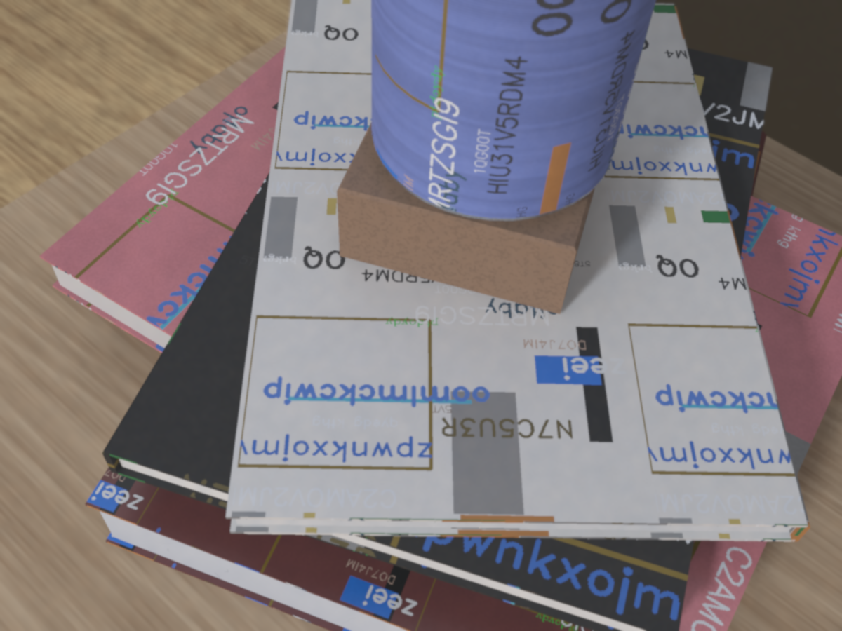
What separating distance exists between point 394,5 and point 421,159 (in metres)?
0.04

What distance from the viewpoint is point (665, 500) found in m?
0.23

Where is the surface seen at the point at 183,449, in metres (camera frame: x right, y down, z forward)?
(-0.061, 0.034, 0.248)

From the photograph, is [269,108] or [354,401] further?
[269,108]

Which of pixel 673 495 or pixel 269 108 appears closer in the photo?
pixel 673 495

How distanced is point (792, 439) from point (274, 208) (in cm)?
16.2

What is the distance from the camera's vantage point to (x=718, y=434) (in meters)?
0.25

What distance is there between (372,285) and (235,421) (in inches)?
2.10

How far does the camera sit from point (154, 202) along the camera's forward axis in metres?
0.31

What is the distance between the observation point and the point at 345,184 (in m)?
0.25

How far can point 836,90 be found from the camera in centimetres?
54.5

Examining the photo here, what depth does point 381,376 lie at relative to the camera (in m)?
0.25

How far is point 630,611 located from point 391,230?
0.373 feet

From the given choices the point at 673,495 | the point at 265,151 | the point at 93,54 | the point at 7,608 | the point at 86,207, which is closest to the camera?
the point at 673,495

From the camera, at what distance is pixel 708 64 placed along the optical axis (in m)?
0.35

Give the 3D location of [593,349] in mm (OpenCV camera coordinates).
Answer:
(47, 9, 260)

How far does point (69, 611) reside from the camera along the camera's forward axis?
0.28 metres

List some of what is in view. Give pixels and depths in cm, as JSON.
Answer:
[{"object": "book", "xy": [498, 378], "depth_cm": 25.3}]
